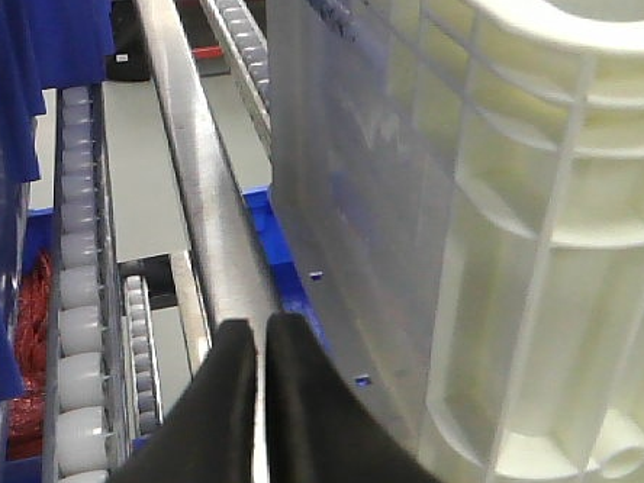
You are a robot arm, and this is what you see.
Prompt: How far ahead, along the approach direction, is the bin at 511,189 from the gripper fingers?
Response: 0.076 m

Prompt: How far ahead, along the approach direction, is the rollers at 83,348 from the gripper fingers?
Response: 0.228 m

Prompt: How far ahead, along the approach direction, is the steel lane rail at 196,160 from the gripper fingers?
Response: 0.334 m

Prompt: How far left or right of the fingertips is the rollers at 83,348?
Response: left 0.092 m

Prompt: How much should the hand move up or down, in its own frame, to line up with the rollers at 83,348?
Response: down 0.153 m

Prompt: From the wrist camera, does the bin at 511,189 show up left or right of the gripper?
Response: right

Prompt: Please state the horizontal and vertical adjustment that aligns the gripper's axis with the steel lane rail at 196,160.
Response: left 0.036 m, down 0.082 m

